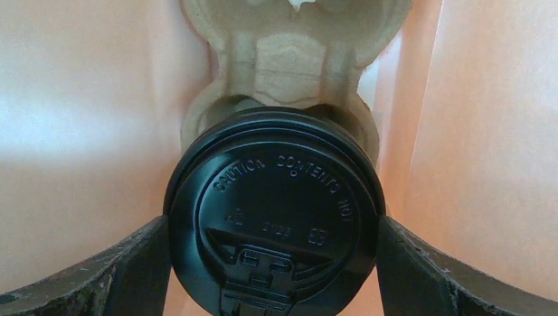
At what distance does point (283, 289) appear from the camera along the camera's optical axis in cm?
14.7

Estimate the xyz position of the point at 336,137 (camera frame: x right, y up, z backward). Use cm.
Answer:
(2.0, 0.7, -13.3)

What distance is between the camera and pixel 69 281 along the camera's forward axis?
0.280 feet

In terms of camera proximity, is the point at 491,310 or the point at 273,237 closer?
the point at 491,310

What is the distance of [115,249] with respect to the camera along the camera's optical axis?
0.350 feet

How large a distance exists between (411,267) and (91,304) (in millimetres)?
78

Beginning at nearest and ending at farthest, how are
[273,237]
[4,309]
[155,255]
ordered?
1. [4,309]
2. [155,255]
3. [273,237]

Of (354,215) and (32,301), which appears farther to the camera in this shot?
(354,215)

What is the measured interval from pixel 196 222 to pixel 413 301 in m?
0.08

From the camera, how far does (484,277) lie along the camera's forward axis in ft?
0.30

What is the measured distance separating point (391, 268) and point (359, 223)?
0.02m

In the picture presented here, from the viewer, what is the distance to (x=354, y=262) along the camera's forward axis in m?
0.14

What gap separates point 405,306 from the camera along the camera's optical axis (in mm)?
109

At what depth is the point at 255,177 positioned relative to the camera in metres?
0.14

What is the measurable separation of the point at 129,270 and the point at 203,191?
43 millimetres

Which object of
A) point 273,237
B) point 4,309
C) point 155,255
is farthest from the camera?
point 273,237

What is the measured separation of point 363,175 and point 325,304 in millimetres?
54

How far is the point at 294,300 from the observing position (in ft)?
0.49

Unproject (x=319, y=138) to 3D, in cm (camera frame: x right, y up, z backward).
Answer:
(1.4, 0.7, -13.4)

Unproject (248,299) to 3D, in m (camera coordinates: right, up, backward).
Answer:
(-0.012, -0.054, -0.148)

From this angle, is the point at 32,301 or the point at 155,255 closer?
the point at 32,301

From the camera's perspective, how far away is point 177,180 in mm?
139

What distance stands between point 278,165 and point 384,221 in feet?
0.14
